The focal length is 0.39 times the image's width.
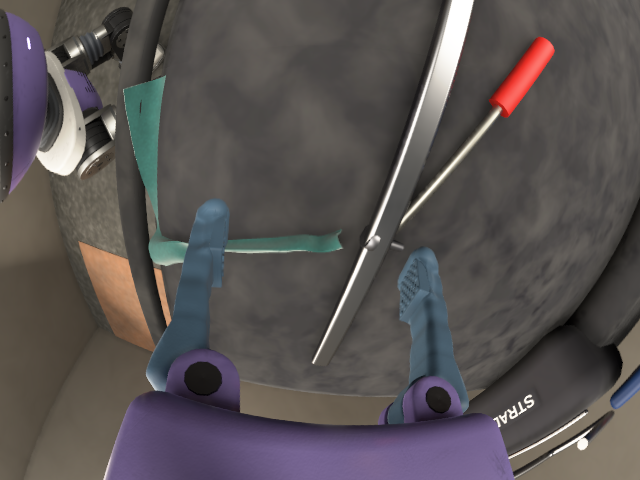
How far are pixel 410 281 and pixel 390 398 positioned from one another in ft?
8.39

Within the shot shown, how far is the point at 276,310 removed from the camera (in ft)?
0.73

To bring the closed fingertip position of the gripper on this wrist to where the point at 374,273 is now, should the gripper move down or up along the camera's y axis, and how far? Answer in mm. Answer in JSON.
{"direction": "down", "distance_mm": 23}

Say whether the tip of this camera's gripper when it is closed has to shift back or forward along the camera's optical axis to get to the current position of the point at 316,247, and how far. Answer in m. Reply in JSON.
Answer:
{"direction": "forward", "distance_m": 0.038}

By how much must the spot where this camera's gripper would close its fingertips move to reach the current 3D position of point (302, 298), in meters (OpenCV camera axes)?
(-0.016, 0.049, 0.078)

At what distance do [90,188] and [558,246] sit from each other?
1.83 meters

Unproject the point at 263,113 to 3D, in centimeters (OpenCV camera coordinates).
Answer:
(-3.5, -7.8, 13.7)

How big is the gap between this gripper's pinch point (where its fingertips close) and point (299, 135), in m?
0.07

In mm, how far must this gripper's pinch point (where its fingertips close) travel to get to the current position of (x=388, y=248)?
60

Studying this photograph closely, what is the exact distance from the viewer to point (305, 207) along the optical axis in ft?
0.56

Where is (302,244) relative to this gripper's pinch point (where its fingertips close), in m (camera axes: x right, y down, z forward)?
(-0.013, 0.001, 0.037)

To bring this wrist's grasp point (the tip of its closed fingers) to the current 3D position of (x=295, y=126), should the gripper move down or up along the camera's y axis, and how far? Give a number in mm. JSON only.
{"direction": "up", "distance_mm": 72}

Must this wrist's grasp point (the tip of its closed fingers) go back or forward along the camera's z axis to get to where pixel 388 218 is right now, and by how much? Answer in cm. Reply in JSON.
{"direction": "forward", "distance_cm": 2.3}

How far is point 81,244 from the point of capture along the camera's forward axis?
1186 mm

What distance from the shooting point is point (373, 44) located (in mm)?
114

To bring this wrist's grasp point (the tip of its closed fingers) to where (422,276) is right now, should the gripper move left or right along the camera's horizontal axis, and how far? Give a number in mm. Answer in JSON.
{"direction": "right", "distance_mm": 50}

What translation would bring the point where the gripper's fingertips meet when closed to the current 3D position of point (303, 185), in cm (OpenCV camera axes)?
(-1.1, -3.8, 2.6)

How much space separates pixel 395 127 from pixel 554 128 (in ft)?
0.50

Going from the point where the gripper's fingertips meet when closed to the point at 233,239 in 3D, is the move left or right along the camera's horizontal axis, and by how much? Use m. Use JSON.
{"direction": "left", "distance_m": 0.067}

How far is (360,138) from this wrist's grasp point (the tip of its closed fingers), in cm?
7.1
